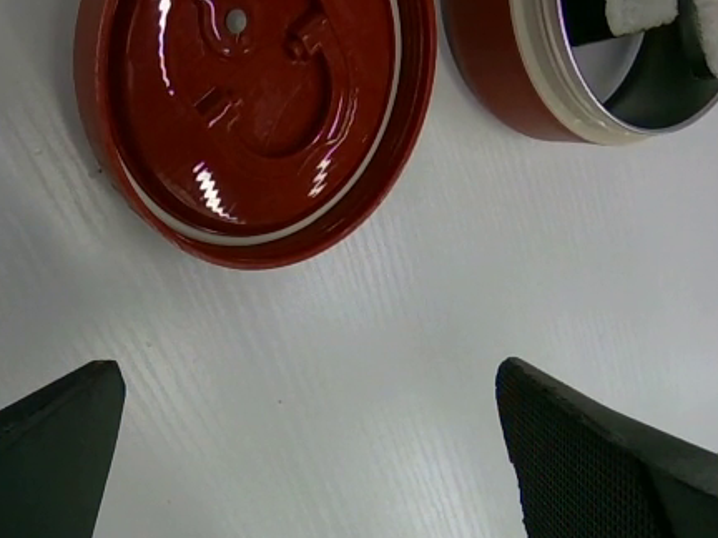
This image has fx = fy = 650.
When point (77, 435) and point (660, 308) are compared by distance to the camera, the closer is point (77, 435).
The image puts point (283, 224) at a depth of 213 mm.
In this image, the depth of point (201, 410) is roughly 224 mm.
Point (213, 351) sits 222 mm from the camera.
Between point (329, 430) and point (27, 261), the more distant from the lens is point (329, 430).
